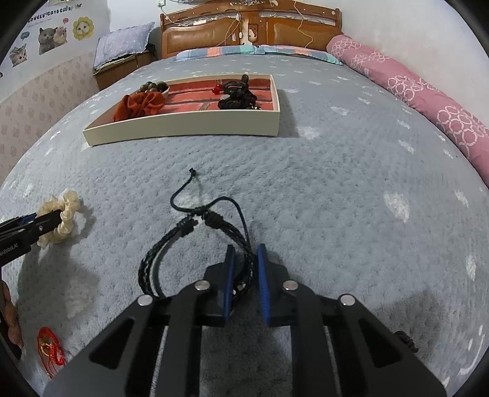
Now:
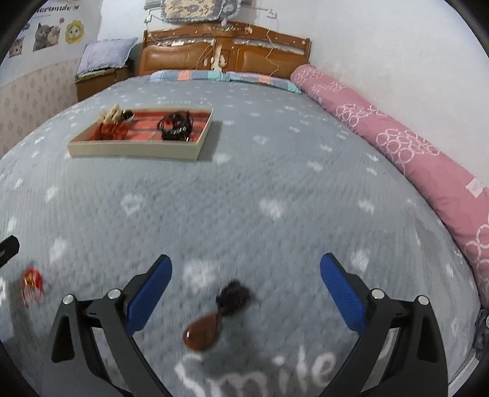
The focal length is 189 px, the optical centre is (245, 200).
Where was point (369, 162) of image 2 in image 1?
[441, 143]
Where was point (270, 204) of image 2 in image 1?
[394, 199]
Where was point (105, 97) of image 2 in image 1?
[129, 81]
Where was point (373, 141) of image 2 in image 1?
[433, 118]
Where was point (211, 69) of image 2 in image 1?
[241, 44]
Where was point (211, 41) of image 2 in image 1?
[236, 16]
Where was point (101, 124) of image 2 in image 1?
[127, 96]
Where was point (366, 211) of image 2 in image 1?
[463, 205]
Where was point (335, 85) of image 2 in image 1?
[377, 55]
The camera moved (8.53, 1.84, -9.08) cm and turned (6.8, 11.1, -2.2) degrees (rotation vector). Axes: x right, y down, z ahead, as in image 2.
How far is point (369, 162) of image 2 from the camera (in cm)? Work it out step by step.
Match in image 1: (441, 143)
Lens distortion: too large to triangulate
Estimated depth: about 45.1 cm
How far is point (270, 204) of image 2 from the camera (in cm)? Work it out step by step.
Match in image 1: (394, 199)
Lens distortion: too large to triangulate
Estimated depth: about 26.5 cm
